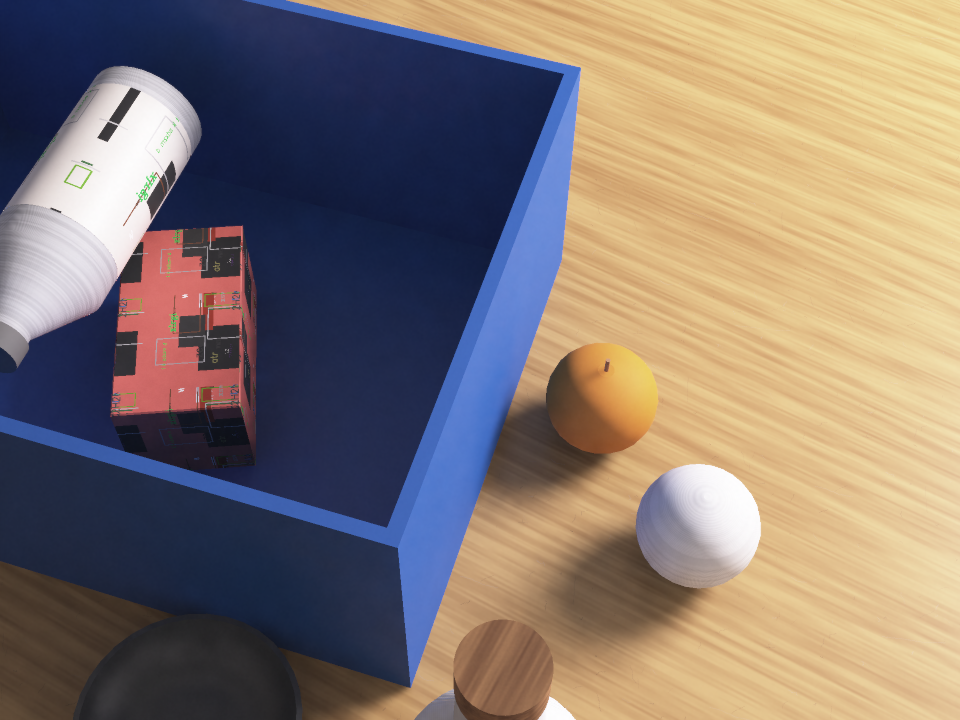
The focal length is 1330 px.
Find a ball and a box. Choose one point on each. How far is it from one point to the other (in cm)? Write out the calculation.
Ball: at (698, 526), depth ≈ 69.0 cm
Box: at (187, 350), depth ≈ 73.9 cm
Offset in the image plane ≈ 29.0 cm
Depth offset = 73.9 − 69.0 = 4.9 cm
Straight-line distance = √(offset in the image plane² + depth offset²) = √(29.0² + 4.9²) = 29.4 cm
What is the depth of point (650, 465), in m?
0.781
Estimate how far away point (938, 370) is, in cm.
82.0
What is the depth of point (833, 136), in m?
0.927
